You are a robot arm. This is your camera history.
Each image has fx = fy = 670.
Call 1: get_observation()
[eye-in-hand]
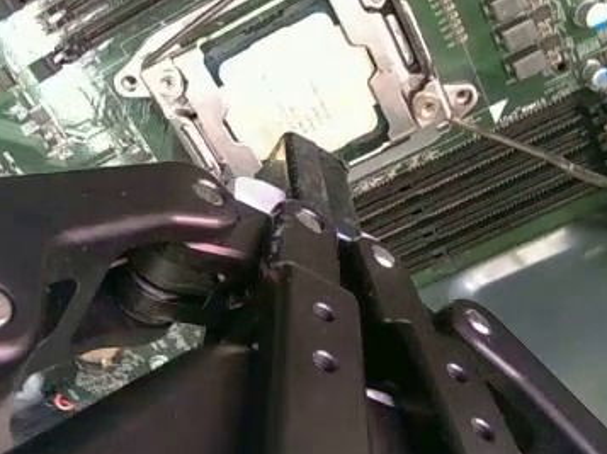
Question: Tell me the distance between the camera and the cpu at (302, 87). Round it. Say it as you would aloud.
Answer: eight inches

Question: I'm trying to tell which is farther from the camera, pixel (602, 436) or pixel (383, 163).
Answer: pixel (383, 163)

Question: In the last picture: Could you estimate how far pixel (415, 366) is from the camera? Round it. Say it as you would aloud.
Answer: four inches

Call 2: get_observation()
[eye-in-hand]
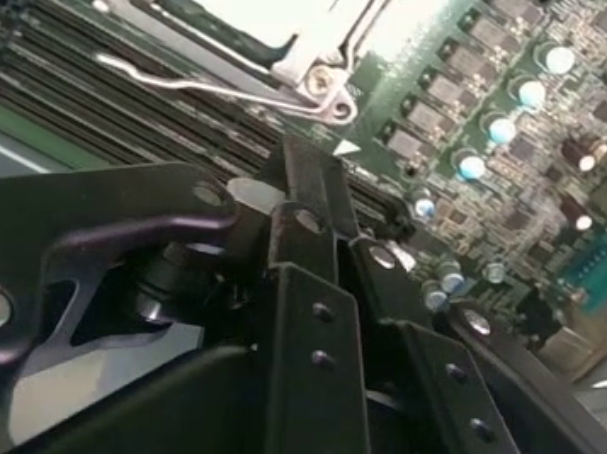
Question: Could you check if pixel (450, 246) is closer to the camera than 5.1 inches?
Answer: no

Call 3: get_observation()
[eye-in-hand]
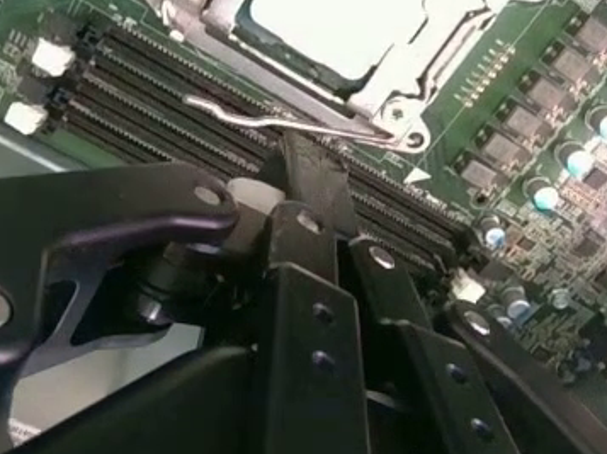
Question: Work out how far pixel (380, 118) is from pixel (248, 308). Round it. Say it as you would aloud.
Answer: five inches

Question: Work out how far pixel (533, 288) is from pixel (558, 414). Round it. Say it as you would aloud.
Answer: six inches

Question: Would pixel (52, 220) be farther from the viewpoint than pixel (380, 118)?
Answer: no

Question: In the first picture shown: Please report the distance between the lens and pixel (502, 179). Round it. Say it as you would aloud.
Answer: ten inches

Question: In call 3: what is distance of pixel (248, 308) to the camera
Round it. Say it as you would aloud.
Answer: four inches

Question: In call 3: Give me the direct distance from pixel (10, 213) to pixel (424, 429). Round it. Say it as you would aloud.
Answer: two inches

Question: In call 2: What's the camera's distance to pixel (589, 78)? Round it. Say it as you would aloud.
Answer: nine inches

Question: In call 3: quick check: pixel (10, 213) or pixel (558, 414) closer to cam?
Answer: pixel (10, 213)

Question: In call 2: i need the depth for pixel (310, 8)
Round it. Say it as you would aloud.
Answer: eight inches

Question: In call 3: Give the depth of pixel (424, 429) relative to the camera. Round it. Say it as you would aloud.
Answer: three inches

